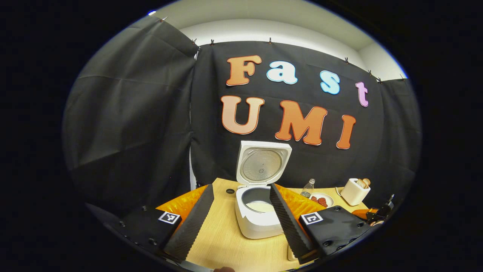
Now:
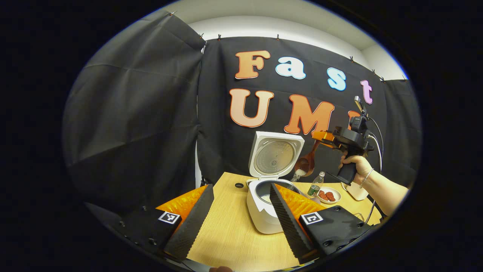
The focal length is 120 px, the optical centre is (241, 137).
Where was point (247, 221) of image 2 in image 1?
[234, 225]
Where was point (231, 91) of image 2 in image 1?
[223, 98]
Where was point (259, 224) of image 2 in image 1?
[244, 230]
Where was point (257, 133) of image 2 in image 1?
[242, 142]
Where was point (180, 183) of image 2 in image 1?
[175, 187]
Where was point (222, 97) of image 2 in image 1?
[214, 103]
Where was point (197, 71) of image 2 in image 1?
[189, 78]
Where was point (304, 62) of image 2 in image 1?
[296, 65]
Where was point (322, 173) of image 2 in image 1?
[312, 181]
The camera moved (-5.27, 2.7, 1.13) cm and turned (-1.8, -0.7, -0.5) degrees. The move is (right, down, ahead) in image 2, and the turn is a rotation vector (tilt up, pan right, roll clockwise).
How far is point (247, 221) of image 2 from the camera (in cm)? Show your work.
In image 1: (234, 225)
Lens distortion: too large to triangulate
Estimated depth ≈ 40.2 cm
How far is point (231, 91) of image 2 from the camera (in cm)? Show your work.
In image 1: (223, 98)
Lens distortion: too large to triangulate
Estimated depth ≈ 85.7 cm
